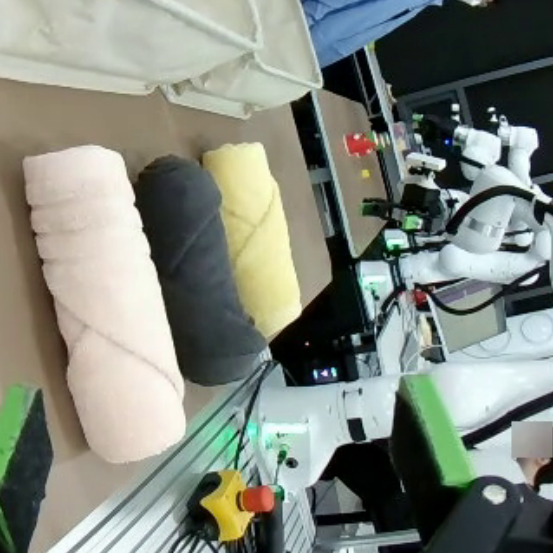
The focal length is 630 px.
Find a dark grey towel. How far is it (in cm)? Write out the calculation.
Location: (219, 342)
Opposite edges: (162, 159), (230, 381)
Span in pixels = sqrt((230 - 162)^2 + (381 - 159)^2) = 232 px
Real span ≈ 20.6 cm
Distance from the camera = focal length * real span / span in pixels = 630 * 20.6 / 232 = 55.9 cm
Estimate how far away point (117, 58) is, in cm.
47.0
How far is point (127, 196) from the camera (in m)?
0.433
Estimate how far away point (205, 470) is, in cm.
86.9
